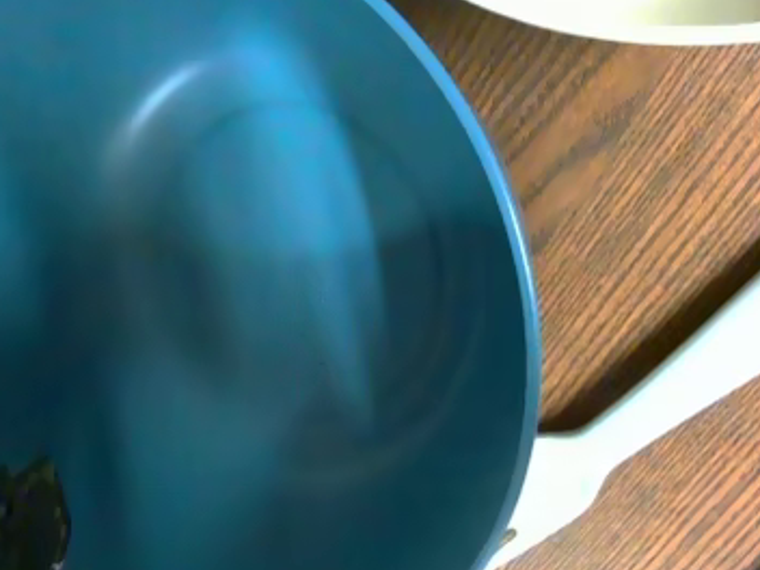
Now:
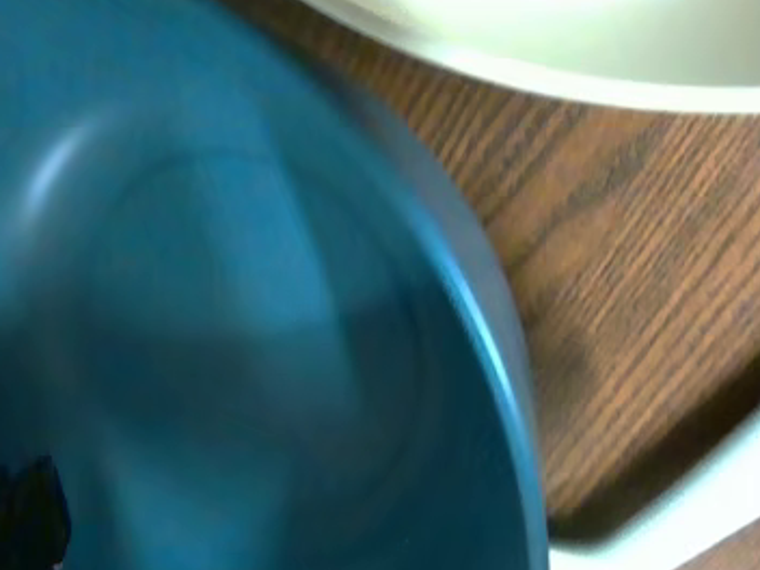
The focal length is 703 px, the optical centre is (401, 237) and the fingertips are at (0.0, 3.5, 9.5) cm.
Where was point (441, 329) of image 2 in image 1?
[461, 253]
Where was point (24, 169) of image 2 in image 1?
[125, 111]
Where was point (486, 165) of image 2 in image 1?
[505, 121]
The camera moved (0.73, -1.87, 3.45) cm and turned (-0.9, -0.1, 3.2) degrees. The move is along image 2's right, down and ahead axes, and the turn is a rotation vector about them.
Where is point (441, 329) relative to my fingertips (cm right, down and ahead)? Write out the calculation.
Match in image 1: (461, 253)
Lens distortion: small
With the camera's turn undone = (461, 253) rotated by (0.9, 0.1, -3.2) degrees = (463, 239)
Shift in y = 239 - 329 = -90 px
Pixels from centre = 239 - 237 = 2 px
Depth = (focal length * move down - pixels from centre * move ahead) / shift = (703 * (-1.87) - 2 * 3.45) / (-90) = (-1314.61 - 6.9) / (-90) = -1321.51 / (-90) = 14.7 cm
Right of the camera = (x - centre x) * depth / focal length = (441 - 401) * 14.7 / 703 = 0.8 cm
Down from the camera = (y - centre y) * depth / focal length = (329 - 237) * 14.7 / 703 = 1.9 cm
From the fingertips = (right, down, depth) - fingertips = (0.8, 1.9, 14.7) - (0.0, 3.5, 9.5) = (0.8, -1.6, 5.2) cm
Between the fingers? no
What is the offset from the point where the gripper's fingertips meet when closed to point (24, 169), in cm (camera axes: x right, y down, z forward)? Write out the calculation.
Match in image 1: (125, 111)
Lens distortion: small
With the camera's turn undone = (125, 111) rotated by (0.9, 0.1, -3.2) degrees = (119, 115)
Shift in x = 119 - 24 = 95 px
Pixels from centre = 119 - 401 = -282 px
Depth = (focal length * move right - pixels from centre * move ahead) / shift = (703 * 0.73 - (-282) * 3.45) / 95 = (513.19 - (-972.9)) / 95 = 1486.09 / 95 = 15.6 cm
Right of the camera = (x - centre x) * depth / focal length = (24 - 401) * 15.6 / 703 = -8.4 cm
Down from the camera = (y - centre y) * depth / focal length = (169 - 237) * 15.6 / 703 = -1.5 cm
From the fingertips = (right, down, depth) - fingertips = (-8.4, -1.5, 15.6) - (0.0, 3.5, 9.5) = (-8.4, -5.0, 6.1) cm
Between the fingers? no
